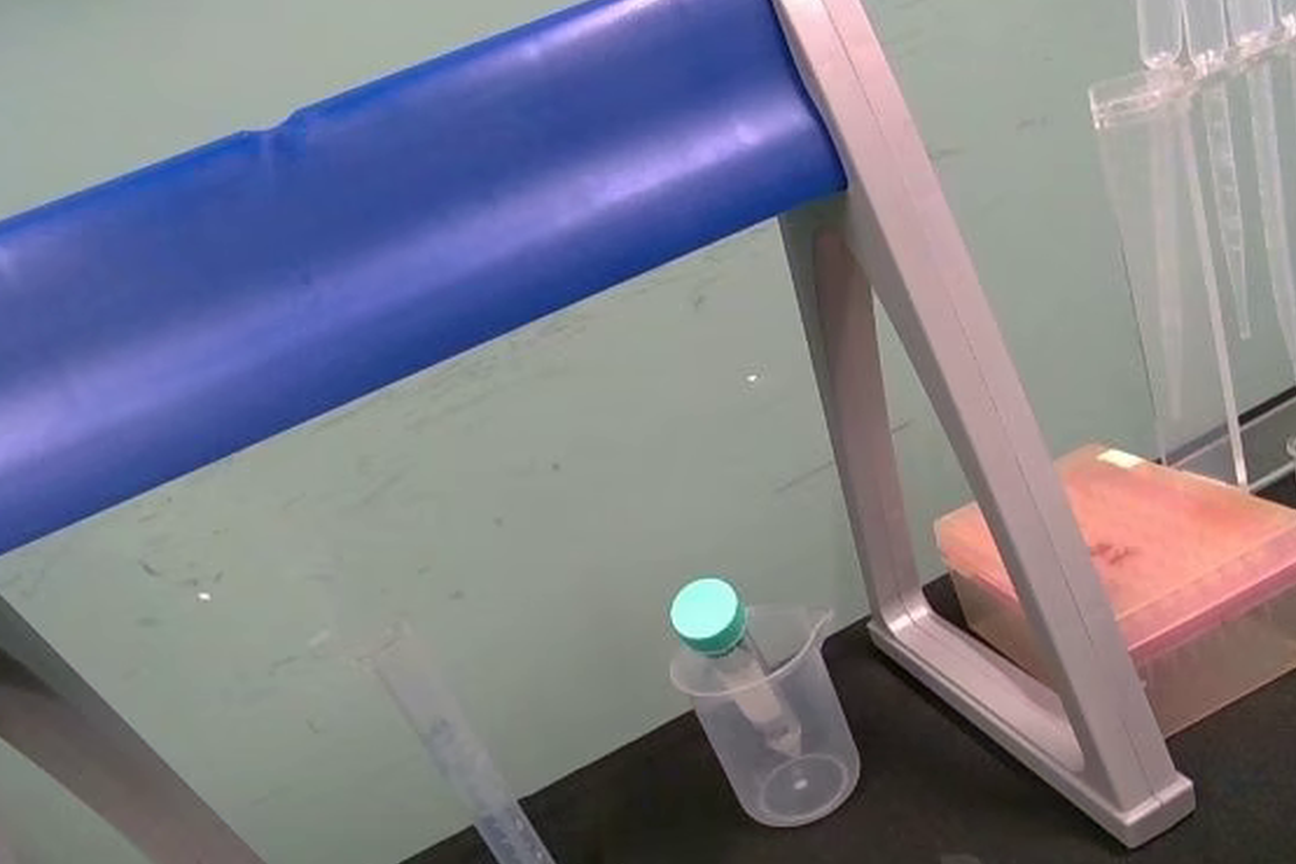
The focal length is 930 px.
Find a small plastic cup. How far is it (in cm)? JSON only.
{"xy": [776, 739], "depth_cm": 32.8}
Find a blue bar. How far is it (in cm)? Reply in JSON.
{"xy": [393, 246], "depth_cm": 24.1}
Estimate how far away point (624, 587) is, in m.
0.712
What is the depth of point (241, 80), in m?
0.546
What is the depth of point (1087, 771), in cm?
28.2
